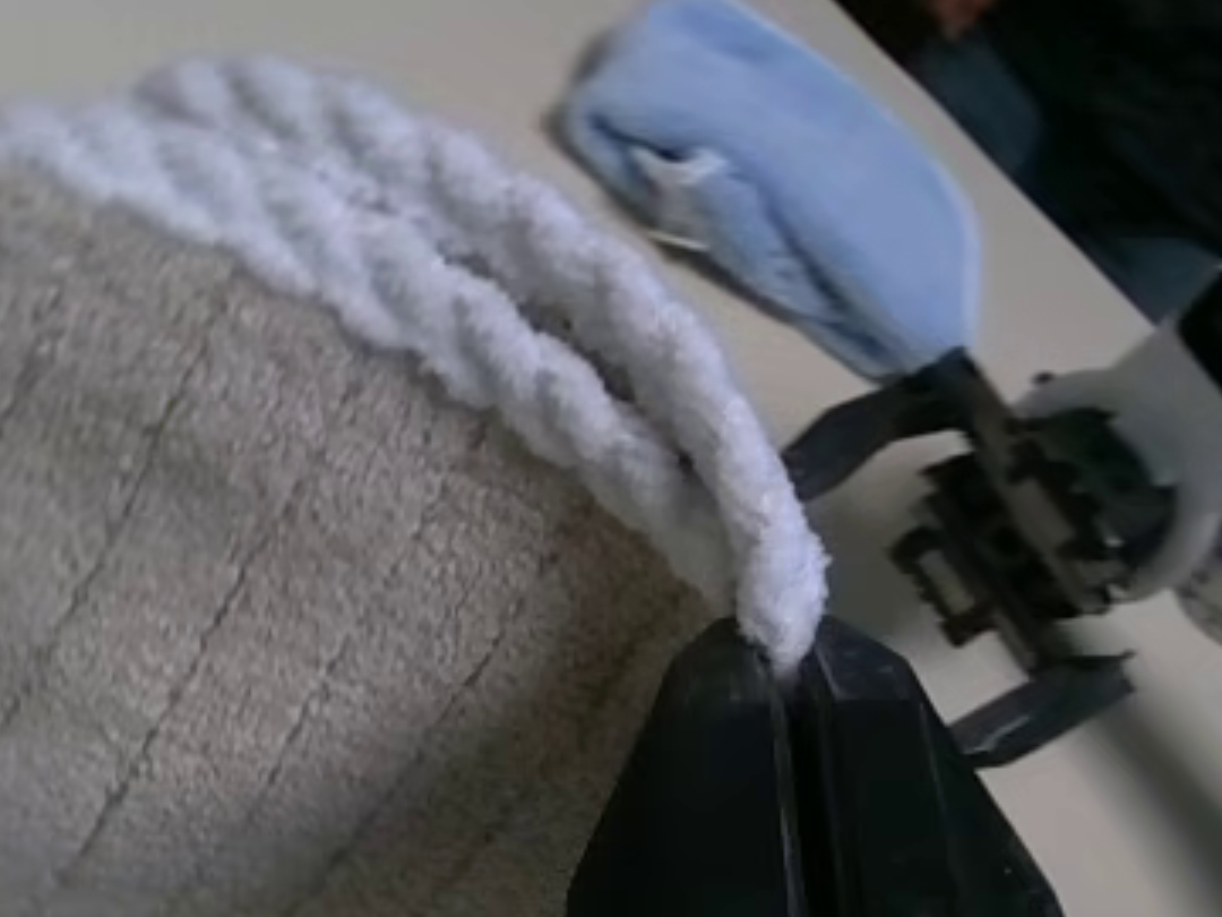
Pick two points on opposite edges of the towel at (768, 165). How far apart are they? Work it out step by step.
Actual size ≈ 17.9 cm
Endpoints: (601, 48), (971, 307)
Apparent size = √((971 − 601)² + (307 − 48)²) = 452 px
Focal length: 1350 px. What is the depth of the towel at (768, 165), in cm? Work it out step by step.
Depth = focal length × actual size ÷ apparent size = 1350 × 17.9 ÷ 452 = 53.5 cm
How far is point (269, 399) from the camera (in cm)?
12.0
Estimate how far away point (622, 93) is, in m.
0.506
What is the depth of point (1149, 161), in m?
1.012
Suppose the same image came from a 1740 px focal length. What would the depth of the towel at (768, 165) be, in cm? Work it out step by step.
Depth = focal length × actual size ÷ apparent size = 1740 × 17.9 ÷ 452 = 68.9 cm
